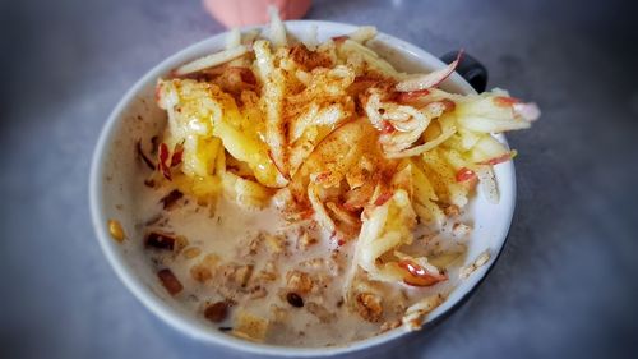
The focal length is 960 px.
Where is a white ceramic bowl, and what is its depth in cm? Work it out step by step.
Position in the image: (128, 178)
Edges: (89, 193), (514, 193)
Apparent size = 514 - 89 = 425 px
Real size ≈ 13.6 cm
Depth = focal length * real size / apparent size = 960 * 13.6 / 425 = 30.7 cm
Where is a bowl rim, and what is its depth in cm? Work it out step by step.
Position in the image: (211, 331)
Edges: (92, 212), (509, 224)
Apparent size = sqrt((509 - 92)^2 + (224 - 212)^2) = 417 px
Real size ≈ 12.1 cm
Depth = focal length * real size / apparent size = 960 * 12.1 / 417 = 27.9 cm
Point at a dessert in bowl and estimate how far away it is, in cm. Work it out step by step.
Position in the image: (305, 189)
Edges: (91, 201), (512, 174)
Apparent size = sqrt((512 - 91)^2 + (201 - 174)^2) = 422 px
Real size ≈ 13.5 cm
Depth = focal length * real size / apparent size = 960 * 13.5 / 422 = 30.7 cm
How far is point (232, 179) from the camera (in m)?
0.314
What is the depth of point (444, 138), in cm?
30.6
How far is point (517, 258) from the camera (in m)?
0.351
